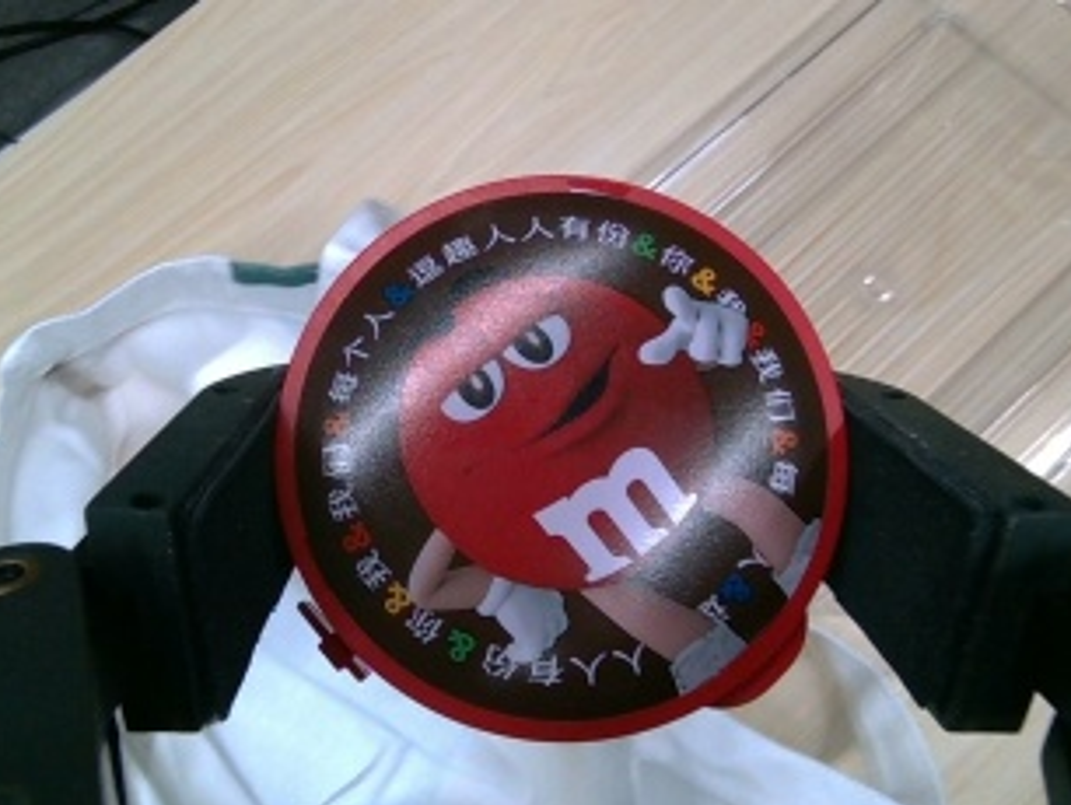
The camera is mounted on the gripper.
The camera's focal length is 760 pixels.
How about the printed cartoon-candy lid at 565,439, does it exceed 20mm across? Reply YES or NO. YES
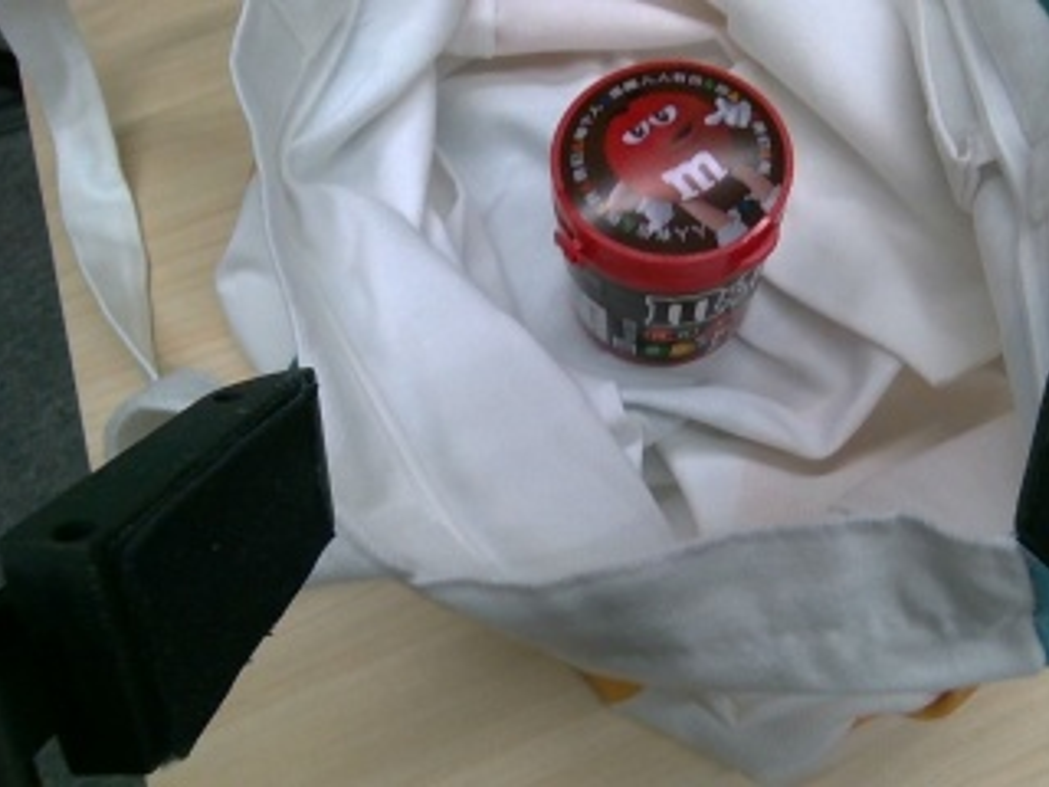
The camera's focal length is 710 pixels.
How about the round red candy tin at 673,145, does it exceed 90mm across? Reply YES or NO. NO
